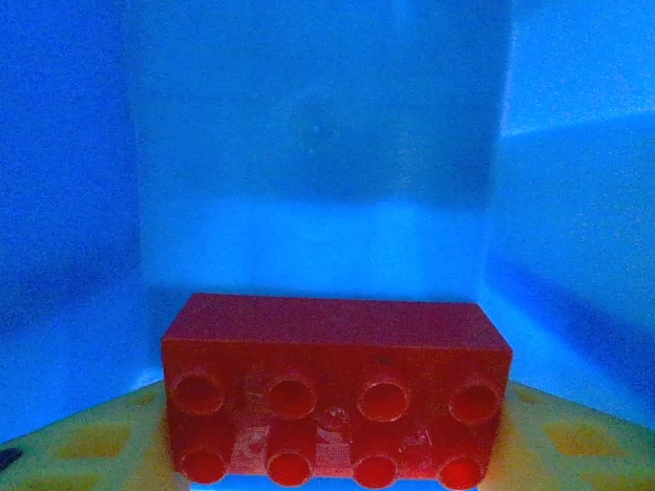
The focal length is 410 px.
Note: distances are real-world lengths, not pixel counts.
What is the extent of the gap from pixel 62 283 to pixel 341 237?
86 mm

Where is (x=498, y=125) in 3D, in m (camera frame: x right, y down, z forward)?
(0.058, -0.041, 0.140)

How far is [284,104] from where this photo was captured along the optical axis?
0.140m

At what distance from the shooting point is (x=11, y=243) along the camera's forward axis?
8.8cm

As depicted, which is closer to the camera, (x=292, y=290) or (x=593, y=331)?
(x=593, y=331)

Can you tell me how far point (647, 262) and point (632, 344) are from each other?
0.016 m

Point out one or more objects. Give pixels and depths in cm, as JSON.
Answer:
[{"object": "red brick", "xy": [336, 388], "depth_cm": 7.1}]

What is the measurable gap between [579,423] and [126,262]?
0.133 m

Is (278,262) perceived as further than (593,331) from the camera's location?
Yes

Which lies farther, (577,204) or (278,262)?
(278,262)

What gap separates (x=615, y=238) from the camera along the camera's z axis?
0.086 m

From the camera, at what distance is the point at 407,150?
0.468ft

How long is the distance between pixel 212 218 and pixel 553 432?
11.9 cm

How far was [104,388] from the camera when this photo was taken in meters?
0.125

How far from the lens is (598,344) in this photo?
0.088 meters

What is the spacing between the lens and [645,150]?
0.267 feet

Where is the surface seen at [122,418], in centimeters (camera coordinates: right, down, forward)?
(-3.7, 3.1, 7.2)

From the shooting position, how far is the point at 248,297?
0.086m
